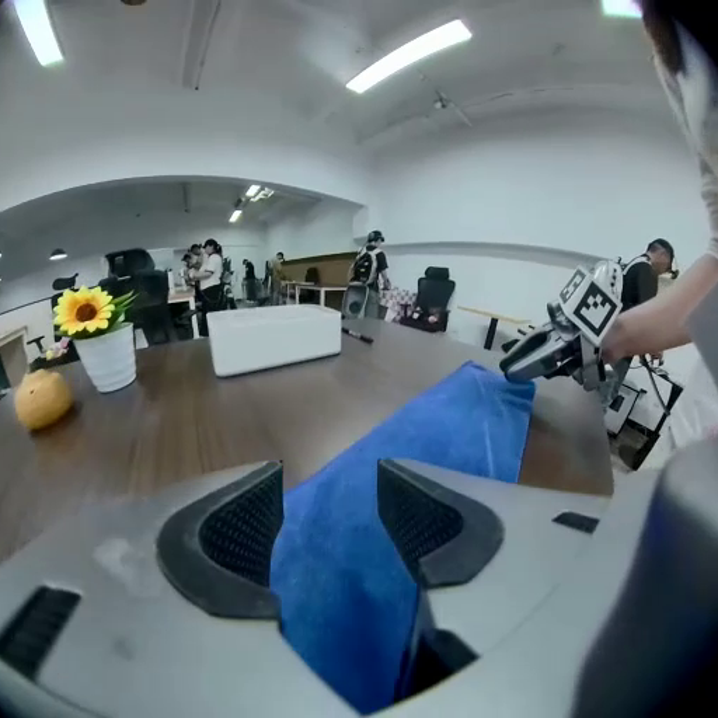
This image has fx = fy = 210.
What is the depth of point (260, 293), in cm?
540.1
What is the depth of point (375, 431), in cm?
22.0
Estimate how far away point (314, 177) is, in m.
2.351
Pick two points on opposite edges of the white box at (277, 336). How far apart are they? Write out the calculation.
Physical size ≈ 24.6 cm
Opposite edges: (210, 345), (340, 329)
Size in pixels = √((340 − 210)² + (345 − 329)²) = 131 px
